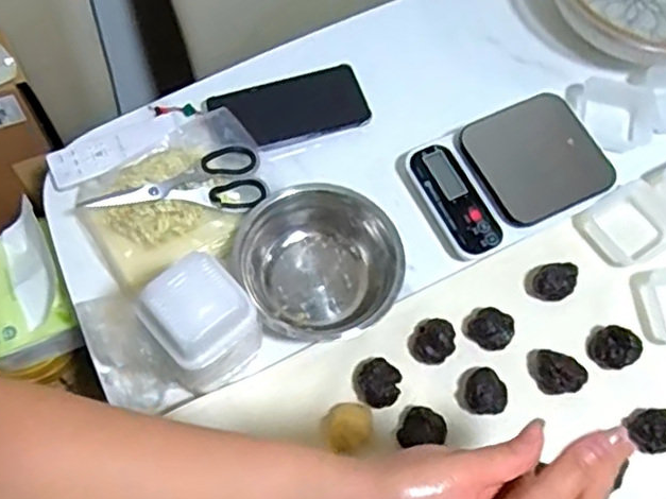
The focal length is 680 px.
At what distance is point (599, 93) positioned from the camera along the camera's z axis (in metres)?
0.758

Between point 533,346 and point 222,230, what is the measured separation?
0.311 metres

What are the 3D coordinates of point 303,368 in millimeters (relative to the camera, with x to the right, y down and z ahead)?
(-28, 110, 616)

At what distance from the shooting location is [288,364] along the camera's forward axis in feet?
2.024

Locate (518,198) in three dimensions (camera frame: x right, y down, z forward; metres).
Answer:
(0.177, -0.047, 0.675)

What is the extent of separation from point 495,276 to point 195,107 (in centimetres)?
34.8

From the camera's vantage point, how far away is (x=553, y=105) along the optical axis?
710 mm

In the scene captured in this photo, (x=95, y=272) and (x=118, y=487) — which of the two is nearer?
(x=118, y=487)

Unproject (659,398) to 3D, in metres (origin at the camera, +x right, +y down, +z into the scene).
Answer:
(0.297, 0.138, 0.635)

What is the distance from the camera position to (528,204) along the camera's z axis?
67.3cm

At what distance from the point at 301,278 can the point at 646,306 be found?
1.081ft

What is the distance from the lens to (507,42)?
772mm

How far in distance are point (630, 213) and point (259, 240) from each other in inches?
14.44

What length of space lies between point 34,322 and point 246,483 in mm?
427

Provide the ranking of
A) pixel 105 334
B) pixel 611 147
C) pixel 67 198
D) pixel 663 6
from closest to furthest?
pixel 105 334
pixel 67 198
pixel 611 147
pixel 663 6

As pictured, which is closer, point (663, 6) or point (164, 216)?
point (164, 216)

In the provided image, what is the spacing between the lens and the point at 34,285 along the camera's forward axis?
67.1cm

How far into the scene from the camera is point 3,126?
0.700 m

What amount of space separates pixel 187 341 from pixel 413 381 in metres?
0.229

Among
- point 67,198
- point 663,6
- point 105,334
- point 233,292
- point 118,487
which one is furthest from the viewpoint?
point 663,6

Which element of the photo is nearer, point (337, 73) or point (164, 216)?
point (164, 216)

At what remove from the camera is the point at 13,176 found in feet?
2.501

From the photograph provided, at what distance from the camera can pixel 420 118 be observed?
0.734m
